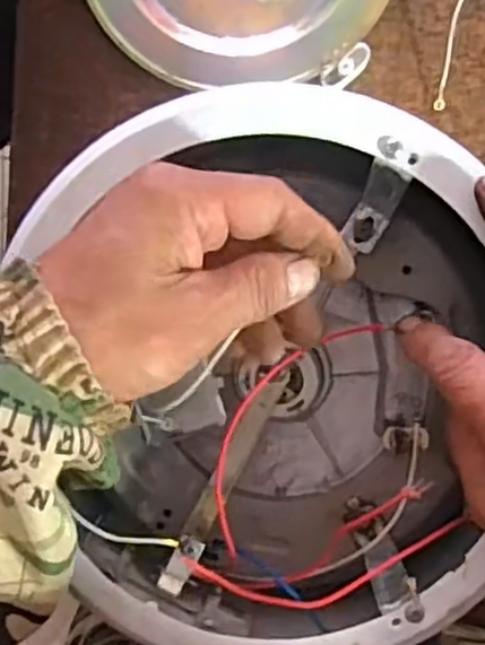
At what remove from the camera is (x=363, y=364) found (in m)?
0.392

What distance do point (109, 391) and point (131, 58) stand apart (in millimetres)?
319

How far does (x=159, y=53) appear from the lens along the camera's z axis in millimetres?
508

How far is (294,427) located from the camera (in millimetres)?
397

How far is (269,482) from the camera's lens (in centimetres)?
39.9

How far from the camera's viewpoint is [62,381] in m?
0.251

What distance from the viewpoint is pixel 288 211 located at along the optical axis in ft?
0.960

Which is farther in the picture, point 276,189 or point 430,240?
point 430,240

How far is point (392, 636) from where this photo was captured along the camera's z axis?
32.0 cm

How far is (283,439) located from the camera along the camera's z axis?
0.397 meters

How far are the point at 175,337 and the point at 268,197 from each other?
0.210ft

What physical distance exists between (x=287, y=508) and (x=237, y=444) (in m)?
0.048

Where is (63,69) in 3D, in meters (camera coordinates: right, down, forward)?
(-0.114, -0.162, 0.522)

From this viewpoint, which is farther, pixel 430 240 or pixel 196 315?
pixel 430 240

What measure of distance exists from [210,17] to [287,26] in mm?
49

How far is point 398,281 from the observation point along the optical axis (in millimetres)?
375

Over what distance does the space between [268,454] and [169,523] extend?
0.061m

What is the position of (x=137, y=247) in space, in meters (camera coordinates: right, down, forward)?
(-0.034, -0.024, 0.262)

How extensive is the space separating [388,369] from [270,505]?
3.59 inches

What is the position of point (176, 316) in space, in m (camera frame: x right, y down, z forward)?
(-0.022, -0.001, 0.263)

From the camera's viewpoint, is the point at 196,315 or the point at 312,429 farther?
the point at 312,429
